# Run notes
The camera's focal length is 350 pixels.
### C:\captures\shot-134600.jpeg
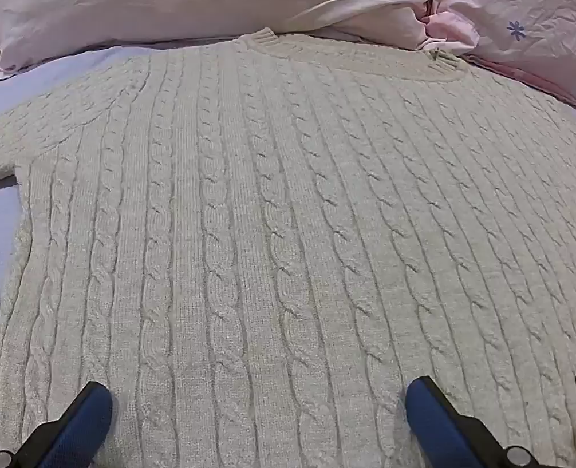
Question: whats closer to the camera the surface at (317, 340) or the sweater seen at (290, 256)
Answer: surface at (317, 340)

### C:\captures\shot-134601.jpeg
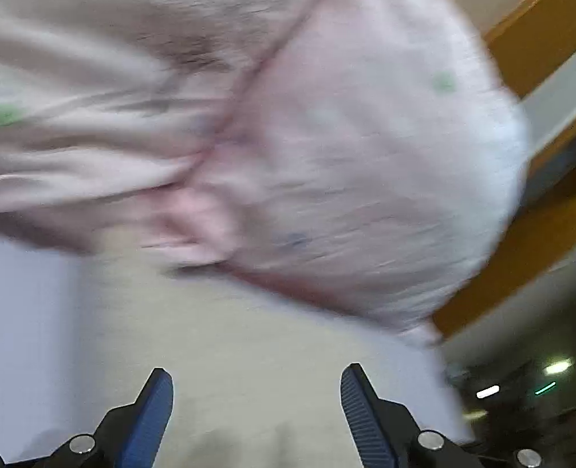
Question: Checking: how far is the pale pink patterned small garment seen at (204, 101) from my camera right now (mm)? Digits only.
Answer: 227

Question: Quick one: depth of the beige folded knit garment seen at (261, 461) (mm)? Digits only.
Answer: 193

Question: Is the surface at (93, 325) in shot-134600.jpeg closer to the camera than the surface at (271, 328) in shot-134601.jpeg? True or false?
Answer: True

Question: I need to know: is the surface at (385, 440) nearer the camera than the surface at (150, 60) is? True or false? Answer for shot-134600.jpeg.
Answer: True

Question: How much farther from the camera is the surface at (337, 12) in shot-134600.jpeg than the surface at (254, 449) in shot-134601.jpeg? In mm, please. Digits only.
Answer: 101

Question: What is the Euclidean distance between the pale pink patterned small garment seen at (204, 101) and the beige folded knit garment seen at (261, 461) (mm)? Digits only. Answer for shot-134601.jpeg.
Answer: 244

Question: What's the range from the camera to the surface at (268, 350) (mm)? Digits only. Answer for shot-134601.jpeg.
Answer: 269

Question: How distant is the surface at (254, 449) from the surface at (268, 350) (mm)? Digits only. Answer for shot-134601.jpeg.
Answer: 86

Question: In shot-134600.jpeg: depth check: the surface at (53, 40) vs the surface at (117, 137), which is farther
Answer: surface at (53, 40)

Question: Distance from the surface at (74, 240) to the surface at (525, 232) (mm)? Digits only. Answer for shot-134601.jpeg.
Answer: 1661

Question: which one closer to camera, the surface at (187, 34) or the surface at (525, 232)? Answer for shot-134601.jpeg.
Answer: surface at (187, 34)

